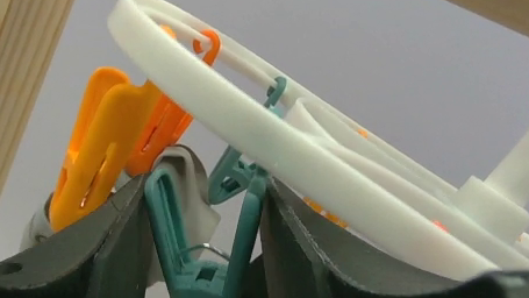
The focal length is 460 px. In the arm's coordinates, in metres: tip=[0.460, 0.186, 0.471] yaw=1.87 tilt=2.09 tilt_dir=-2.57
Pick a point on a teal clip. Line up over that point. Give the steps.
Teal clip: pixel (221, 189)
Going straight down, the gripper lands at: (191, 211)
Error right in the picture ≈ 0.009 m
Error up in the picture ≈ 0.020 m
Picture right, in the arm's axes = (cos(yaw), sin(yaw)) = (cos(1.87), sin(1.87)) = (-0.295, 0.956)
Picture up, in the arm's axes = (-sin(yaw), cos(yaw)) = (-0.956, -0.295)
Move = error right · picture right + error up · picture up = 0.009 · (-0.295, 0.956) + 0.020 · (-0.956, -0.295) = (-0.022, 0.003) m
Goal = tip + move = (0.460, 0.186) + (-0.022, 0.003) = (0.438, 0.189) m
Distance to move = √((-0.022)² + 0.003²) = 0.022 m
Already lined up (within 0.02 m)? 0.022 ≥ 0.02, so no
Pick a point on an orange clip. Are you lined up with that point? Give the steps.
Orange clip: pixel (102, 142)
Going straight down, the gripper lands at: (191, 211)
Error right in the picture ≈ -0.036 m
Error up in the picture ≈ -0.001 m
Picture right, in the arm's axes = (cos(yaw), sin(yaw)) = (cos(1.87), sin(1.87)) = (-0.295, 0.956)
Picture up, in the arm's axes = (-sin(yaw), cos(yaw)) = (-0.956, -0.295)
Move = error right · picture right + error up · picture up = -0.036 · (-0.295, 0.956) + (-0.001) · (-0.956, -0.295) = (0.012, -0.034) m
Goal = tip + move = (0.460, 0.186) + (0.012, -0.034) = (0.472, 0.152) m
Distance to move = √(0.012² + (-0.034)²) = 0.036 m
Lined up (within 0.02 m)? 0.036 ≥ 0.02, so no
